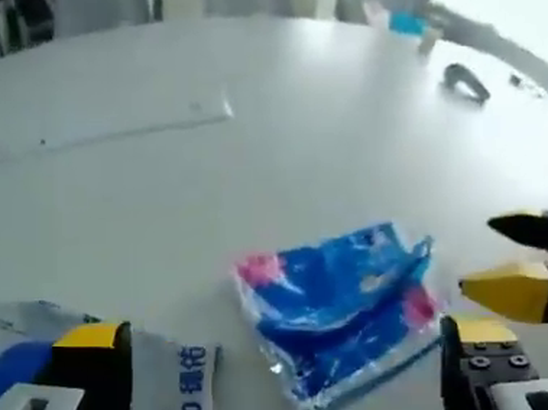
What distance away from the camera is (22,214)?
213 millimetres

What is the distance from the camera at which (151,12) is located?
3.744 ft

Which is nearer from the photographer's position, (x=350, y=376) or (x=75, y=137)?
(x=350, y=376)

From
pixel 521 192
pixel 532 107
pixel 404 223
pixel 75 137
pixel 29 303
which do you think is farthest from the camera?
pixel 532 107

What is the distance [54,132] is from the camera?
11.92 inches

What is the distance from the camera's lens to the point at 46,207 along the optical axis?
22.3 cm

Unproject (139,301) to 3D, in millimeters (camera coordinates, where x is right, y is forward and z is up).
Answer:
(-89, 182, -64)

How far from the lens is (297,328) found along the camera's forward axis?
0.506 feet

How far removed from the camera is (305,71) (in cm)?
48.9

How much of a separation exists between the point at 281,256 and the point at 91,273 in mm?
139

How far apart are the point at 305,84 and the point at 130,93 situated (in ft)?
0.867

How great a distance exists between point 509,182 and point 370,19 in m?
1.251

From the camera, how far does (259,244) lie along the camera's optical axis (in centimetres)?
22.8

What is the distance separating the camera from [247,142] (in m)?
0.319

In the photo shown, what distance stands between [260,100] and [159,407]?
364 mm

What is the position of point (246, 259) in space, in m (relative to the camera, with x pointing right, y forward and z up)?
(-0.018, 0.199, -0.036)

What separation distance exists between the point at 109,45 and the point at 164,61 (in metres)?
0.220

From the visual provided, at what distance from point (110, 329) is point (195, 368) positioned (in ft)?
0.228

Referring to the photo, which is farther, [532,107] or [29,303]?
[532,107]

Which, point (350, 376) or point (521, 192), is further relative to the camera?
point (521, 192)

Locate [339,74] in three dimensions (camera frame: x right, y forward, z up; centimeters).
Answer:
(11.6, 50.2, 23.2)

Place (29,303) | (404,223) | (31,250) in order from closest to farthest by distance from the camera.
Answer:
1. (29,303)
2. (31,250)
3. (404,223)

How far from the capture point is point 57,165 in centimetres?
26.3
